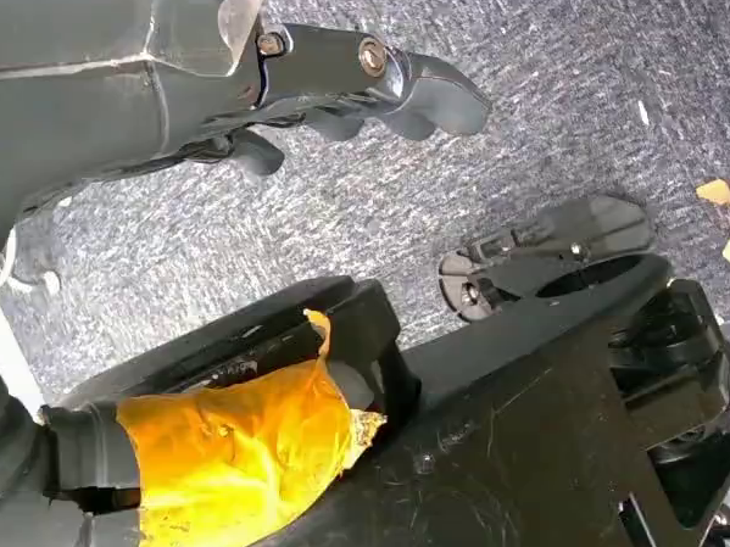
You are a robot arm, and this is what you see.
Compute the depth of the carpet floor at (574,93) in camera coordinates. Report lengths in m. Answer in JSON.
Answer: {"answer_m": 0.360}
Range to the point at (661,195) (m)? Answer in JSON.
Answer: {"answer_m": 0.350}
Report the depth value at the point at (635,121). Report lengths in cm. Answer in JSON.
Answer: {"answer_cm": 34.8}
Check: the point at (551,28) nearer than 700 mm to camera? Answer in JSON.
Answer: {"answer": true}
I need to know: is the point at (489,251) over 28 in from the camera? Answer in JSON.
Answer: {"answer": false}
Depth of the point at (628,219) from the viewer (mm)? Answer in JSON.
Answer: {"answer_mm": 351}
